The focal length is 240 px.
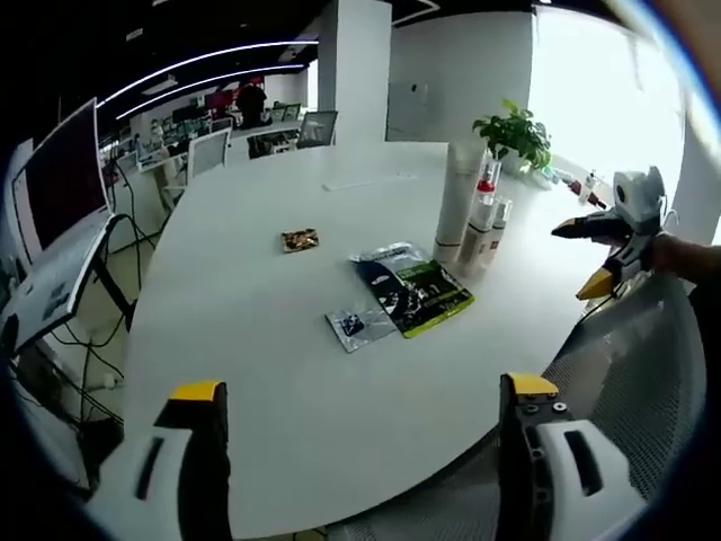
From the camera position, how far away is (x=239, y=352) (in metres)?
0.229

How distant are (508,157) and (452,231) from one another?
0.851m

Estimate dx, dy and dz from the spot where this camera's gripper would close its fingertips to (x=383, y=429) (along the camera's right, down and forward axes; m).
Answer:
(0.019, 0.092, 0.053)

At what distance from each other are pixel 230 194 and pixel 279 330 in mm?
522

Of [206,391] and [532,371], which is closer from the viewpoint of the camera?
[206,391]

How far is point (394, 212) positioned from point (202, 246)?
0.398m

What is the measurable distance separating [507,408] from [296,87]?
17.031 feet

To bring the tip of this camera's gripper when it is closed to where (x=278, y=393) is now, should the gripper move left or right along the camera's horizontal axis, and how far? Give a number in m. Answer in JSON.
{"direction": "left", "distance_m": 0.082}

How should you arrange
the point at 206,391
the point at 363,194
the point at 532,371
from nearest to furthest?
the point at 206,391
the point at 532,371
the point at 363,194

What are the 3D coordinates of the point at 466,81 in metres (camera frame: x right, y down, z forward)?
(1.222, -2.262, 1.976)

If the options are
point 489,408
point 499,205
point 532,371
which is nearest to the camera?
point 489,408

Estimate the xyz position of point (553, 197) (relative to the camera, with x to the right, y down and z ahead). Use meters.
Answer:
(0.788, -0.304, 0.725)

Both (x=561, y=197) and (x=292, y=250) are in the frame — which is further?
(x=561, y=197)

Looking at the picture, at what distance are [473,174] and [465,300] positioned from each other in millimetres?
168

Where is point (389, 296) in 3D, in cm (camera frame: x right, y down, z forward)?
(3.0, 3.3, 29.6)

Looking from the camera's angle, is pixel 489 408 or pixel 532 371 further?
pixel 532 371

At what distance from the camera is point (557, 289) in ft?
1.029

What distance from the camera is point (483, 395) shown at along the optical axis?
0.198 m

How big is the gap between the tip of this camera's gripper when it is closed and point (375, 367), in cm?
11.4

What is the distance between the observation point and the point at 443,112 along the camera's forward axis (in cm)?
246.2

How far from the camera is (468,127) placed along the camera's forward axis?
229.5 cm

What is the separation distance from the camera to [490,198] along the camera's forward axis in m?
0.279

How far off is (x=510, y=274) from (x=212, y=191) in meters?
0.826

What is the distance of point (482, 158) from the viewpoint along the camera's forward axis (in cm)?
26.0

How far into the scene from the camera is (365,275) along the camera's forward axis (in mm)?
326

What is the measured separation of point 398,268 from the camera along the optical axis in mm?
336

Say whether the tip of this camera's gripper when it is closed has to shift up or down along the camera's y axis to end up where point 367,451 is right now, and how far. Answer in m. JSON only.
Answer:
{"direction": "down", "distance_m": 0.105}
